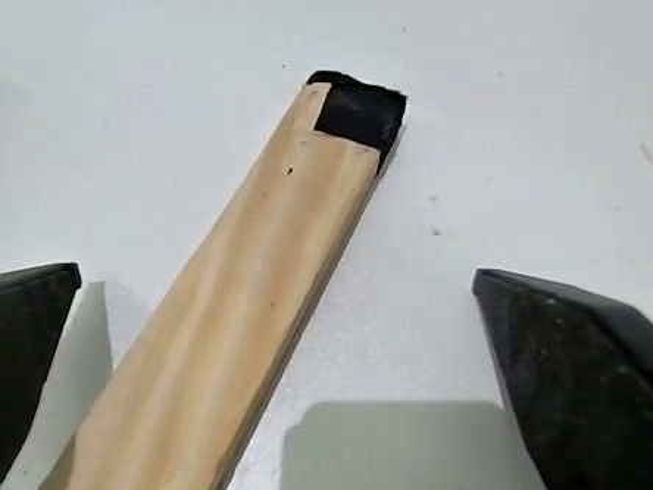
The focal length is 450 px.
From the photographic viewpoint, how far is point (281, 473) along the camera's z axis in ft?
0.308

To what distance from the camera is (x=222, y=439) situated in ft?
0.268

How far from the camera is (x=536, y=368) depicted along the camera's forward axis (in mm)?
80

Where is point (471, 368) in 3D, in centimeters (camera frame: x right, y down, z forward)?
(3.2, 2.8, 10.4)

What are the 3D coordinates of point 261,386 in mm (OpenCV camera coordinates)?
(-13, 28, 87)

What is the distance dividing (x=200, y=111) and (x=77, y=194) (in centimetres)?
4.2

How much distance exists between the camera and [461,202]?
120 millimetres

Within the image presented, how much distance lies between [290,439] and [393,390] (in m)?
0.025

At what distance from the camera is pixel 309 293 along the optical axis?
96 millimetres

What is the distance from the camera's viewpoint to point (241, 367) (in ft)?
0.287

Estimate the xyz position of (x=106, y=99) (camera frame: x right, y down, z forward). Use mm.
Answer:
(-67, -44, 130)

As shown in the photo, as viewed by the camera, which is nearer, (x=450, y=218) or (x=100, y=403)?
(x=100, y=403)

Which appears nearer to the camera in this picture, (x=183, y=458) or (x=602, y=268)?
(x=183, y=458)

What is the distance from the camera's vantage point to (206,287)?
0.312ft

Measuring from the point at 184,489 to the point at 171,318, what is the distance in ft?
0.107

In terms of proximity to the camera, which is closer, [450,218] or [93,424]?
[93,424]

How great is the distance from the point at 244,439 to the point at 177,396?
18mm

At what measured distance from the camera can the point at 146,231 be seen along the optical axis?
4.51 inches

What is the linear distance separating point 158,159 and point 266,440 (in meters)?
0.080

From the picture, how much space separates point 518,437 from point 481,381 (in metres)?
0.013

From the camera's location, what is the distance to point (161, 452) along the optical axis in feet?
0.265
